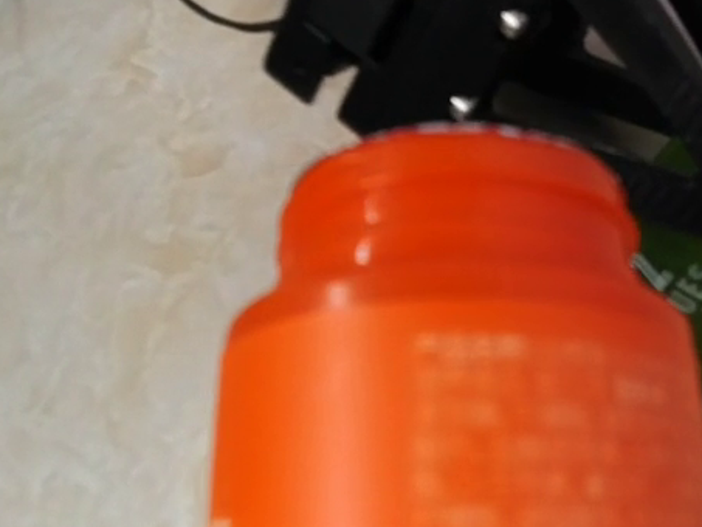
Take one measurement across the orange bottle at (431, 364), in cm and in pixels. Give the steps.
Physical span ≈ 4.4 cm
Edge pixels: (223, 364), (696, 364)
Span in the image = 696 - 223 = 473 px
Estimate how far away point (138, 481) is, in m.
0.196
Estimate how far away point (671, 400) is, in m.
0.066
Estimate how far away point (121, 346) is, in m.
0.222
